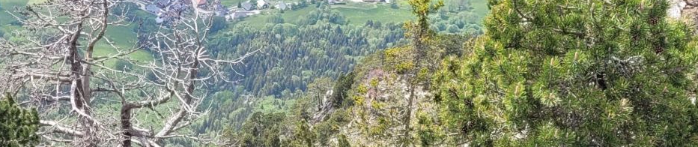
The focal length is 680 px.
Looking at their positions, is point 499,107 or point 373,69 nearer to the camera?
point 499,107

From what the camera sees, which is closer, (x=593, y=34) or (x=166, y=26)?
(x=593, y=34)

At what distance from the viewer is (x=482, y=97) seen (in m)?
8.39

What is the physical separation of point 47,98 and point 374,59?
2391 inches

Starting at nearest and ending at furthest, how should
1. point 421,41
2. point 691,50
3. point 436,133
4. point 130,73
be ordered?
1. point 691,50
2. point 436,133
3. point 130,73
4. point 421,41

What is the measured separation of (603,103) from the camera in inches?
304

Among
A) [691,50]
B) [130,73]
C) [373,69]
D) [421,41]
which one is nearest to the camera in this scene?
[691,50]

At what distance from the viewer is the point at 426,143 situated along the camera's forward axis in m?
10.1

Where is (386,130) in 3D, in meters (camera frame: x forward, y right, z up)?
(14.61, 0.73, -1.20)

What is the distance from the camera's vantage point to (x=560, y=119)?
808 cm

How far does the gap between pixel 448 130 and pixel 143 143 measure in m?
6.38

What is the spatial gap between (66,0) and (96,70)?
2.07 metres

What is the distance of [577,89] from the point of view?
7.81 m

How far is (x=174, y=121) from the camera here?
42.0ft

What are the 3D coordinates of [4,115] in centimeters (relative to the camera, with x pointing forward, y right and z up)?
(1141, -620, -76)

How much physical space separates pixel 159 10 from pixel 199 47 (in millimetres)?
2072

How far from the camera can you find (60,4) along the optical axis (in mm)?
11442

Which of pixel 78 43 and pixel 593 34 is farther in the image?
pixel 78 43

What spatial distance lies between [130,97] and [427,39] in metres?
6.62

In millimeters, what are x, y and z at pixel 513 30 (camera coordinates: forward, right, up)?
(8070, 1807, 483)

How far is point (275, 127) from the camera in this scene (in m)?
66.3

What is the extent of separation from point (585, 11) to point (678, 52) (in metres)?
0.97

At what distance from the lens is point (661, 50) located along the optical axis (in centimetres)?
782
